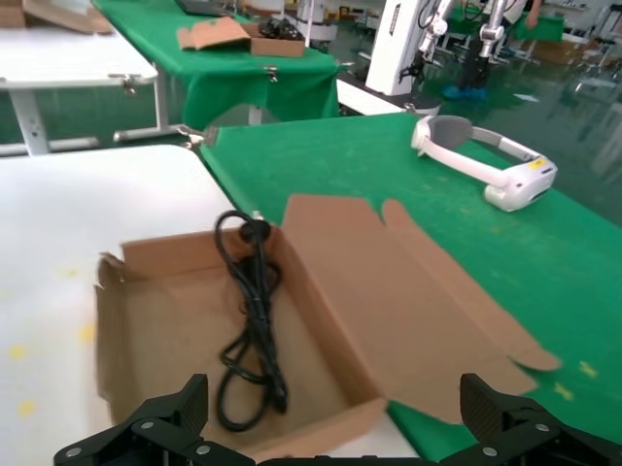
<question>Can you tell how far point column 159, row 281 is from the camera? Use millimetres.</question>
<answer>422 millimetres.</answer>
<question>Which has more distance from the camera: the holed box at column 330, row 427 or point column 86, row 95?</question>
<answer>My answer is point column 86, row 95.</answer>
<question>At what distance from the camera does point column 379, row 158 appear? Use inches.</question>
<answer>It's 28.6 inches away.</answer>
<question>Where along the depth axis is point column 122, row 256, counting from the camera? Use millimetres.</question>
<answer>Its depth is about 388 millimetres.</answer>
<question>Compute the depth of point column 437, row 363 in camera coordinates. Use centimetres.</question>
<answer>About 35.5 centimetres.</answer>
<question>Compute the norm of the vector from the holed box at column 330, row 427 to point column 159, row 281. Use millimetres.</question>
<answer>Best guess: 250 millimetres.</answer>
